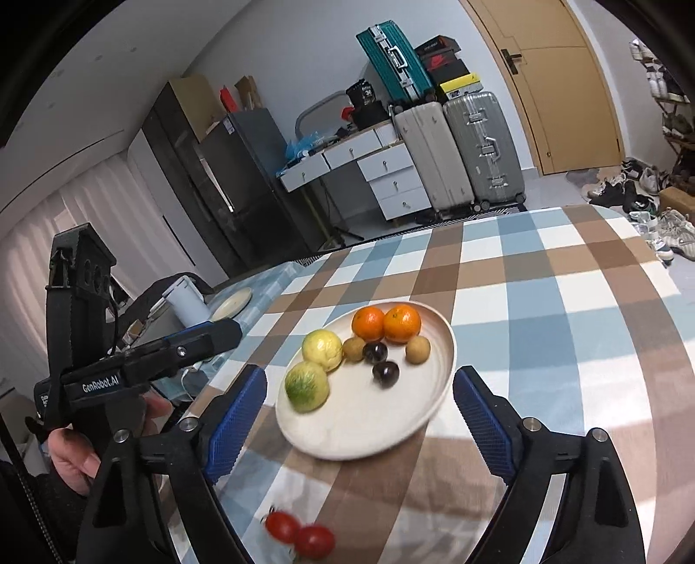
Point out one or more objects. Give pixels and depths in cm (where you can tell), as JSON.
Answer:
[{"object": "white kettle", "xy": [187, 302], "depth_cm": 113.8}, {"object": "cream plate", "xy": [382, 438]}]

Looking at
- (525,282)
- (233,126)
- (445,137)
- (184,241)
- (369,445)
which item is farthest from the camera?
(184,241)

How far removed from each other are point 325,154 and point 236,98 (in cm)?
181.1

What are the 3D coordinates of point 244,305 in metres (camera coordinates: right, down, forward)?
(-0.473, 0.020, 1.026)

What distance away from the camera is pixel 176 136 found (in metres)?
2.307

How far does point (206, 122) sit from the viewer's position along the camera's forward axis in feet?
7.542

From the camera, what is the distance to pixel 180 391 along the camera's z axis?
102.6 centimetres

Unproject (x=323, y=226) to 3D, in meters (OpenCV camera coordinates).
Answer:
(-0.395, -0.798, 2.801)

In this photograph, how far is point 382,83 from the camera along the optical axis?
160.9 centimetres

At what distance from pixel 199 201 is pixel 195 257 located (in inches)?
33.57

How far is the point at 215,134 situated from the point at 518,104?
311.9cm

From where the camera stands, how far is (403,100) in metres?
1.538

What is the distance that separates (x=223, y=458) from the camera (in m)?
0.074

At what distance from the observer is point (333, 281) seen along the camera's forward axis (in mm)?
585

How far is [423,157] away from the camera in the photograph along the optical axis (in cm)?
171.4

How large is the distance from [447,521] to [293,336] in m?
0.393

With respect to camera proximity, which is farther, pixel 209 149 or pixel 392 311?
pixel 209 149

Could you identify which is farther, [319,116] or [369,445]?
[319,116]
